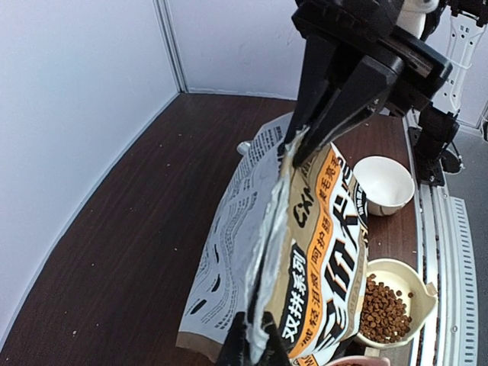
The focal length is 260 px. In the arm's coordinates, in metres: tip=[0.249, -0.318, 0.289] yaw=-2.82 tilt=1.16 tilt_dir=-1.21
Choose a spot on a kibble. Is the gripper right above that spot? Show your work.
Kibble: pixel (385, 320)
Going straight down, the gripper lands at: (274, 364)
Gap right in the image ≈ 0.152 m
Gap up in the image ≈ 0.037 m
Image right, in the arm's axes = (cos(yaw), sin(yaw)) = (cos(-2.82), sin(-2.82)) = (-0.949, -0.316)
Image up, in the arm's axes = (-sin(yaw), cos(yaw)) = (0.316, -0.949)
Move = gap right × image right + gap up × image up = 0.152 × (-0.949, -0.316) + 0.037 × (0.316, -0.949) = (-0.133, -0.083) m
Target = tip + move = (0.249, -0.318) + (-0.133, -0.083) = (0.116, -0.401) m
Distance to move = √((-0.133)² + (-0.083)²) = 0.157 m
Lined up (within 0.02 m)? 0.157 ≥ 0.02, so no
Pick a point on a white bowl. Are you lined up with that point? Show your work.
White bowl: pixel (386, 183)
Going straight down, the gripper lands at: (274, 364)
Gap right in the image ≈ 0.231 m
Gap up in the image ≈ 0.286 m
Image right, in the arm's axes = (cos(yaw), sin(yaw)) = (cos(-2.82), sin(-2.82)) = (-0.949, -0.316)
Image up, in the arm's axes = (-sin(yaw), cos(yaw)) = (0.316, -0.949)
Move = gap right × image right + gap up × image up = 0.231 × (-0.949, -0.316) + 0.286 × (0.316, -0.949) = (-0.129, -0.344) m
Target = tip + move = (0.249, -0.318) + (-0.129, -0.344) = (0.120, -0.662) m
Distance to move = √((-0.129)² + (-0.344)²) = 0.367 m
Lined up (within 0.02 m)? 0.367 ≥ 0.02, so no
